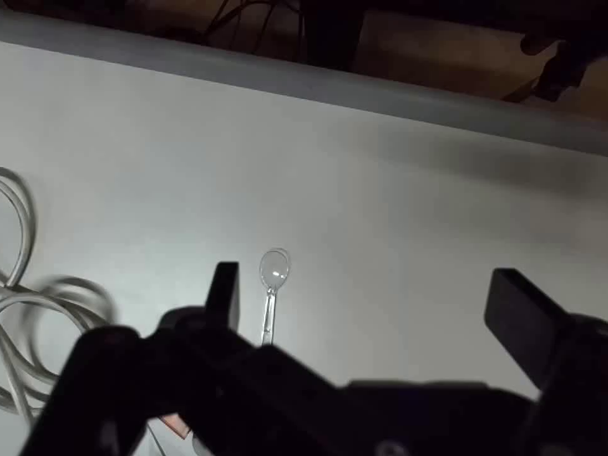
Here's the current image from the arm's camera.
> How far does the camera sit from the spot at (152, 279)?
roughly 45.1 centimeters
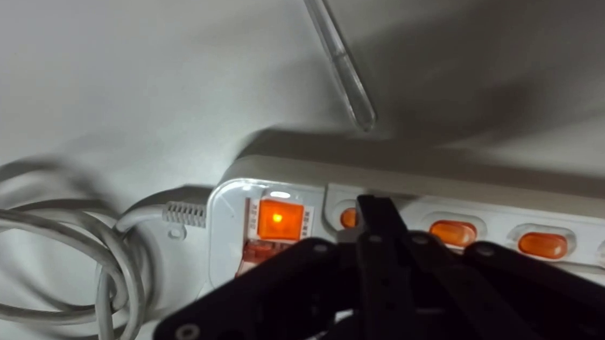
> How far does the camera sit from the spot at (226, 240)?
roughly 19.2 centimeters
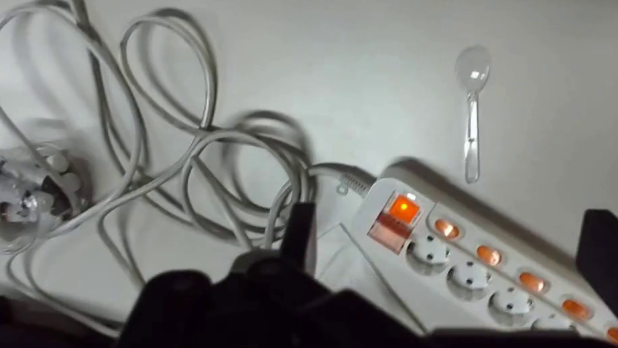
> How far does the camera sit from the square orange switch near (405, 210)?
roughly 42.5 centimeters
